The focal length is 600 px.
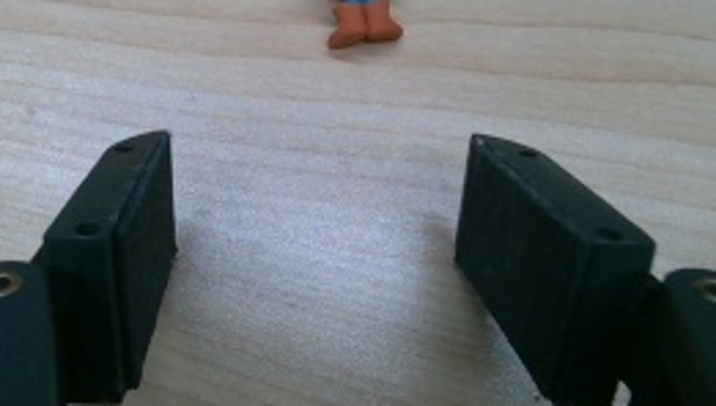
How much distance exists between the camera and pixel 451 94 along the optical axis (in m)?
0.129

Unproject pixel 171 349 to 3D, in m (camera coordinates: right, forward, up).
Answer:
(-0.031, 0.099, -0.025)

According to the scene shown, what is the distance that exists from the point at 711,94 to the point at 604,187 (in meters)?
0.037

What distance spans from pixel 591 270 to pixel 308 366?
4.9 cm

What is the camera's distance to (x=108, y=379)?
0.223 ft

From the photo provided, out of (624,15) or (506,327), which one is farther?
(624,15)

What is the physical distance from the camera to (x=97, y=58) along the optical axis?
121 millimetres

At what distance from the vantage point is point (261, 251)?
10.8cm

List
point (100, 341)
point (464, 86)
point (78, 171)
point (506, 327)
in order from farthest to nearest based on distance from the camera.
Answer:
point (464, 86)
point (78, 171)
point (506, 327)
point (100, 341)

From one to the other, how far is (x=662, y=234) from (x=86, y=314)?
0.104m

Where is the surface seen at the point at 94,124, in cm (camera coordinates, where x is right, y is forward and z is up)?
(-5.4, 11.4, 1.6)

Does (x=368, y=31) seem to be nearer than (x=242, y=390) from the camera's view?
No

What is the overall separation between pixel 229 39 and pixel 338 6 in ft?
0.082

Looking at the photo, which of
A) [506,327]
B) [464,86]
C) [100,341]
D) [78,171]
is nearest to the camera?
[100,341]

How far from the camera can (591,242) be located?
7.0 cm

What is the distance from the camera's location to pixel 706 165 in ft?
0.425

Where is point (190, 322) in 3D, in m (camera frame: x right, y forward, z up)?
(-0.029, 0.101, -0.020)

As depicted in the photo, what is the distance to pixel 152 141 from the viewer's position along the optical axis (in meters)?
0.087

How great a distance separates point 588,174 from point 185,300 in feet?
0.267

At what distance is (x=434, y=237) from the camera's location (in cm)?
11.4

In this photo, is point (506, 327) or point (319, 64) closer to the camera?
point (506, 327)

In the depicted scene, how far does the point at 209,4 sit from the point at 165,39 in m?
0.014

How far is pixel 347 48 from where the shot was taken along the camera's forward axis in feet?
0.429
